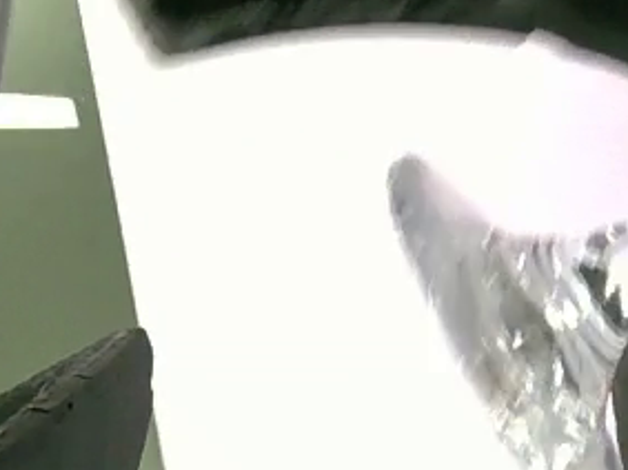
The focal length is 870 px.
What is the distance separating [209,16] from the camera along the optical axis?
0.085 metres

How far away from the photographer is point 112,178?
31.30 inches

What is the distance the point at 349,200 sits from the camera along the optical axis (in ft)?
2.430

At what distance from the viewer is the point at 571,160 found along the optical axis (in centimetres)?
68.6

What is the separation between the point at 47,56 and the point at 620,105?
530mm

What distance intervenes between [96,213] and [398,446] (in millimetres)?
363

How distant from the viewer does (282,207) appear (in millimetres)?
757

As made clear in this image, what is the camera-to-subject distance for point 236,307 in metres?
0.782

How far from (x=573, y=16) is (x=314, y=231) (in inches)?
26.19

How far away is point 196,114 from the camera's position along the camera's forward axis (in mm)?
764

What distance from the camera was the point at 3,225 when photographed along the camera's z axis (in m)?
0.895

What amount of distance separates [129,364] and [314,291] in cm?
62.5

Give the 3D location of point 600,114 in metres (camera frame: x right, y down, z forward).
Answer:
(0.229, -0.097, 0.675)

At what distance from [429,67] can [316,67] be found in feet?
0.314

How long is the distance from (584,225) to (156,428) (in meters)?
0.435

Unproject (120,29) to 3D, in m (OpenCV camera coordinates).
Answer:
(-0.167, -0.179, 0.771)

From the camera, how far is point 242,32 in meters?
0.087

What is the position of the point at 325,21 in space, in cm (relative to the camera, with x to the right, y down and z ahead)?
(0.1, -2.1, 8.6)
